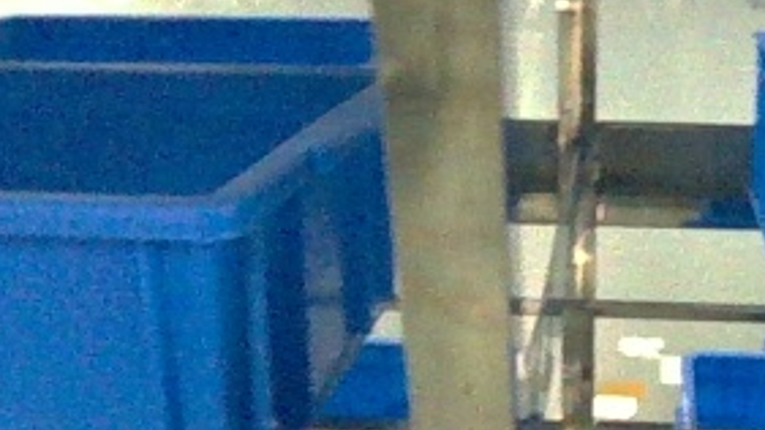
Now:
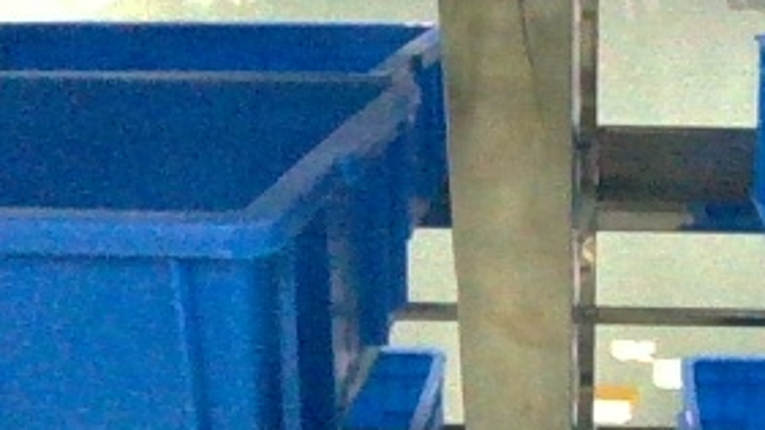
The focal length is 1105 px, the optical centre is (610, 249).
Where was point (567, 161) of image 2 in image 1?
[502, 149]
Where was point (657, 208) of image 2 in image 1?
[658, 204]
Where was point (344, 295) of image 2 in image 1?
[322, 282]
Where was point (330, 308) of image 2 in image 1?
[305, 294]
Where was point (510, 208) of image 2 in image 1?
[448, 194]
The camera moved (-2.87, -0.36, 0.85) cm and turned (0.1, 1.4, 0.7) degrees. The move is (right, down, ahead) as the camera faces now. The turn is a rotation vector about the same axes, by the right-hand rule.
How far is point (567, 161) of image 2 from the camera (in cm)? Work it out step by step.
In image 1: (502, 149)
Lens distortion: small
Without the rotation = (502, 149) rotated by (-0.1, -1.4, -0.7) degrees = (473, 152)
Shift in x = 473 - 567 = -94 px
Pixels from centre = 473 - 610 = -137 px
Depth = (focal length · move right - pixels from centre · move ahead) / shift = (1105 · (-2.87) - (-137) · 0.85) / (-94) = (-3171.35 - (-116.45)) / (-94) = -3054.9 / (-94) = 32.5 cm
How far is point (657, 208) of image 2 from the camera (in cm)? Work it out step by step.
In image 1: (658, 204)
Lens distortion: small
Without the rotation = (658, 204) rotated by (-0.1, -1.4, -0.7) degrees = (630, 206)
Shift in x = 630 - 657 = -27 px
Pixels from centre = 630 - 610 = 20 px
Depth = (focal length · move right - pixels from centre · move ahead) / shift = (1105 · (-2.87) - 20 · 0.85) / (-27) = (-3171.35 - 17) / (-27) = -3188.35 / (-27) = 118.1 cm
